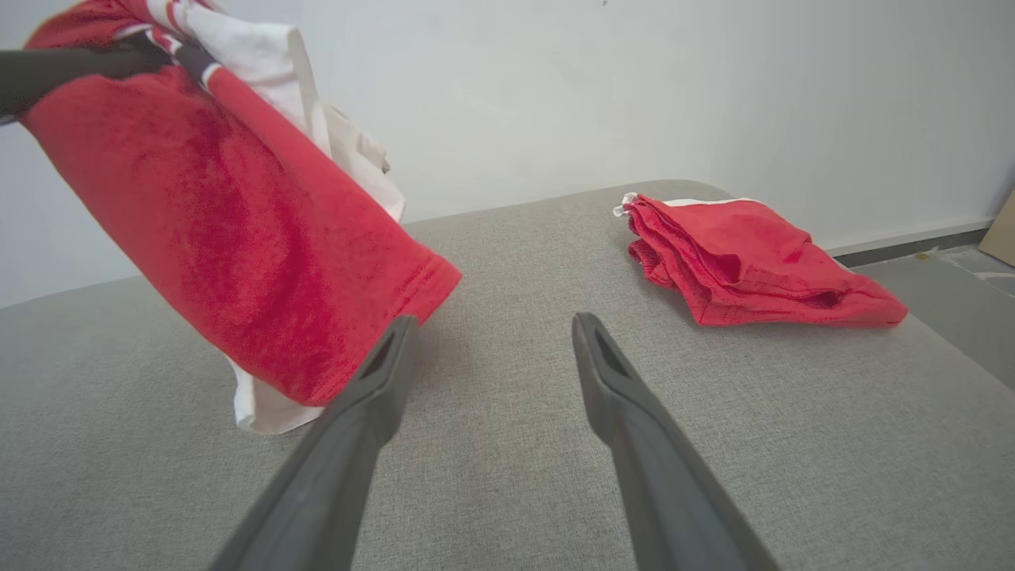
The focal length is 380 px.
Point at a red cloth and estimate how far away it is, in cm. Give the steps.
Pixel: (262, 243)
Edge pixels: (159, 292), (300, 132)
Apparent span = √((300 − 159)² + (292 − 132)²) = 213 px
Real span ≈ 9.7 cm
Depth = focal length × real span ÷ apparent span = 380 × 9.7 ÷ 213 = 17.3 cm
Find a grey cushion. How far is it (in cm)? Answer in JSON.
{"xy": [847, 425], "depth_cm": 20.9}
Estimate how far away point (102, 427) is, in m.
0.262
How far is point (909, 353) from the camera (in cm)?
24.1
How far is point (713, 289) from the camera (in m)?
0.245
